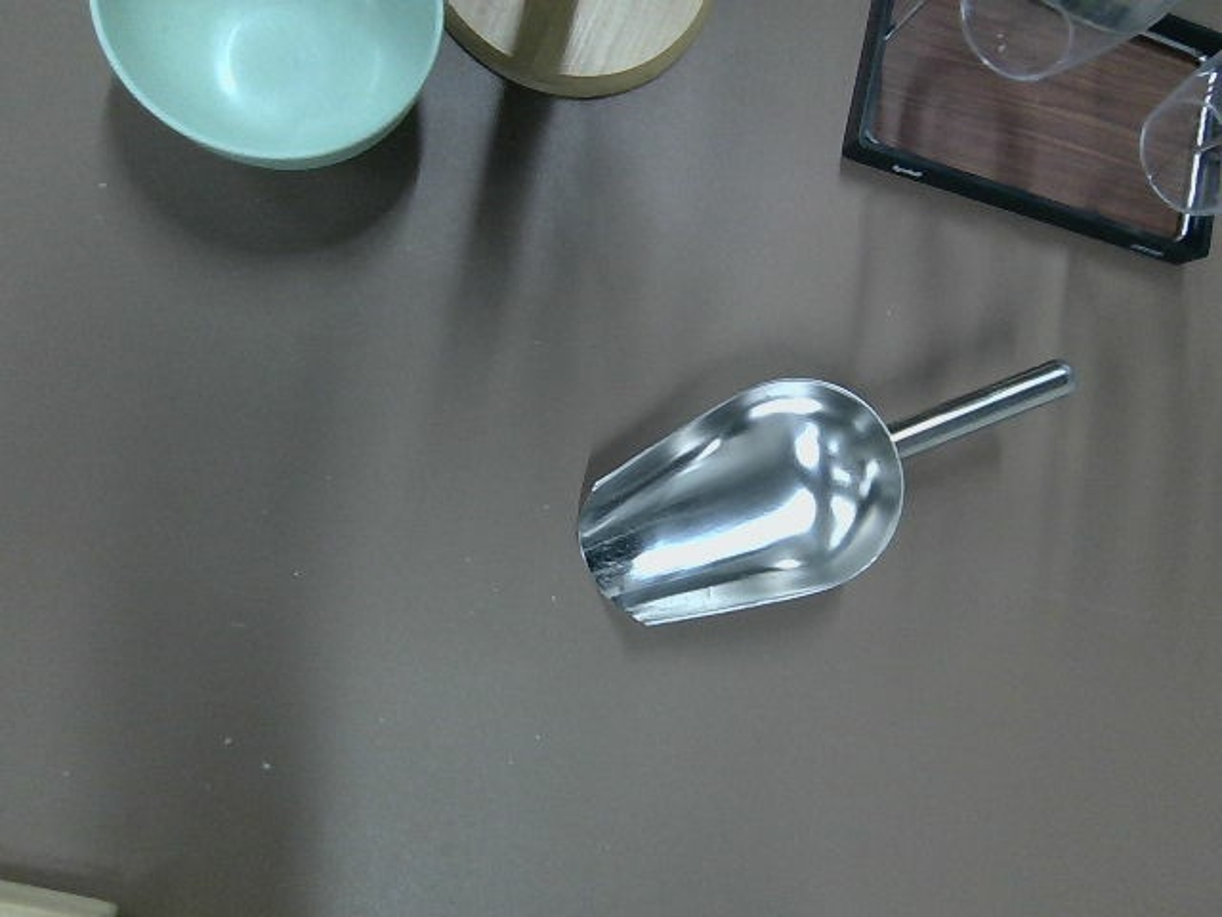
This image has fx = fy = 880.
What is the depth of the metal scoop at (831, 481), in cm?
40.4
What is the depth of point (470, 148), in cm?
41.8
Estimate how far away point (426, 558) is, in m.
0.400
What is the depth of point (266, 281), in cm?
39.5
